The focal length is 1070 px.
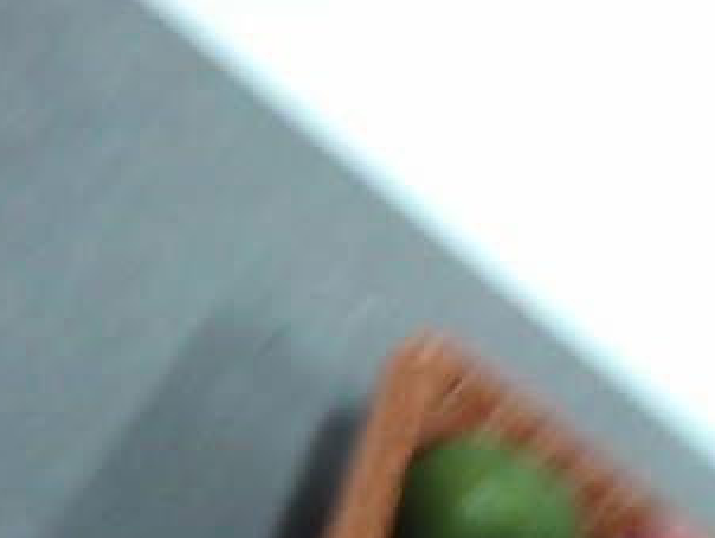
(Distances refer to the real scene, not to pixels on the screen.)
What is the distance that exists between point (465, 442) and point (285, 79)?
428mm

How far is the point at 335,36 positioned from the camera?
28.60 inches

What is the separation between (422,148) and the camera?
2.430 feet

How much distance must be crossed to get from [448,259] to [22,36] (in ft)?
0.91

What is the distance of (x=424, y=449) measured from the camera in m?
0.36

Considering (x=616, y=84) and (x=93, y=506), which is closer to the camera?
(x=93, y=506)

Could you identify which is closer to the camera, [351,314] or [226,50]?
[351,314]

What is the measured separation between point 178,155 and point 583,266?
311 mm

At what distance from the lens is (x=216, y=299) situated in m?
0.47

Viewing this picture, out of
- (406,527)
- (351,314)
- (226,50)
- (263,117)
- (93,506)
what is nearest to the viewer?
(93,506)

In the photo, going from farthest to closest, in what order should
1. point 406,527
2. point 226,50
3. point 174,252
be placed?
point 226,50, point 174,252, point 406,527

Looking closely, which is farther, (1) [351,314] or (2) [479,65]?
(2) [479,65]

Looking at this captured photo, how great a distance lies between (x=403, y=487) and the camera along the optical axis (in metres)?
0.36

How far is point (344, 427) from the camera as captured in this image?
0.45 meters

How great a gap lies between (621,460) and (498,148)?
0.23m

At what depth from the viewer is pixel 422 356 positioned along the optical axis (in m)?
0.39

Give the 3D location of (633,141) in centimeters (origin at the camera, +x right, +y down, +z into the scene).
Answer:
(18.4, -8.6, 71.3)

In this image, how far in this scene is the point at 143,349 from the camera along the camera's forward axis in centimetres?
40.8

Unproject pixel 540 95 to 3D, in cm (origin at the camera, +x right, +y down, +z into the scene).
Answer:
(12.1, -11.4, 71.5)

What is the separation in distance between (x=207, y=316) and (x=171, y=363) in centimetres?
4.6

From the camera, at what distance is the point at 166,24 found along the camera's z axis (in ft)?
2.32

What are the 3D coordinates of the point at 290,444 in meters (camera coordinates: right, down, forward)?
(-0.026, 0.067, 0.415)

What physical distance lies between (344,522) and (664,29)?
49.8 cm
